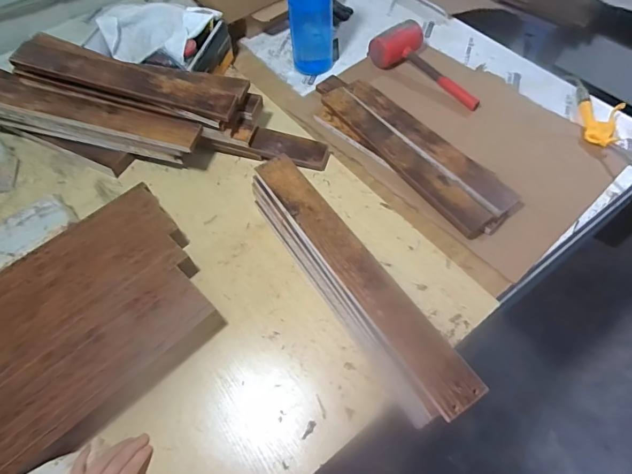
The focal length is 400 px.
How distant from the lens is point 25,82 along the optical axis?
0.858 metres

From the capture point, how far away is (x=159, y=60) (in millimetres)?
876

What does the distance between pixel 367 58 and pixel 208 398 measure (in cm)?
91.2

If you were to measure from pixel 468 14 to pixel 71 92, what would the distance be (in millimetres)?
1276

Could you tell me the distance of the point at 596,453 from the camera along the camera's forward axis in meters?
1.359

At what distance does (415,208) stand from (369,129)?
211 millimetres

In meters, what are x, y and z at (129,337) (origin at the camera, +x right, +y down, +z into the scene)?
(-0.283, 0.152, 0.614)

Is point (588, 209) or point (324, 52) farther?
point (324, 52)

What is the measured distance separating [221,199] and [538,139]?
748 millimetres

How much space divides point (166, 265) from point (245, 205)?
206mm

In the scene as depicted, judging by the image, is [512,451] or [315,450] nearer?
[315,450]

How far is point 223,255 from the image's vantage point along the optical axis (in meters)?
0.760

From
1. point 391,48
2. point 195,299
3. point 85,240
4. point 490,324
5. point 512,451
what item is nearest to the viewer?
point 195,299

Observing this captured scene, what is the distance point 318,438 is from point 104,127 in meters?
0.728

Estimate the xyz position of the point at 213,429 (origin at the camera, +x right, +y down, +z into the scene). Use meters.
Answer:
(-0.153, 0.287, 0.601)

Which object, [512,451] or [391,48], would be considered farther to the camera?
[512,451]

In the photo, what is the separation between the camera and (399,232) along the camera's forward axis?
0.766m

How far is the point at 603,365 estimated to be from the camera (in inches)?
55.73

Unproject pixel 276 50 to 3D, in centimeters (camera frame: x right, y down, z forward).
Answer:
(-10.9, -51.1, 110.9)

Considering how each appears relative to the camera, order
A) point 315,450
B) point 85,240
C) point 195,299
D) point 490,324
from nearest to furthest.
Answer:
point 315,450, point 195,299, point 85,240, point 490,324

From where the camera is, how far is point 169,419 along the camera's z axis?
61.3 centimetres

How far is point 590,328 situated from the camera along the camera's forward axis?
5.025ft

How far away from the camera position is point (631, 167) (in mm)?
839
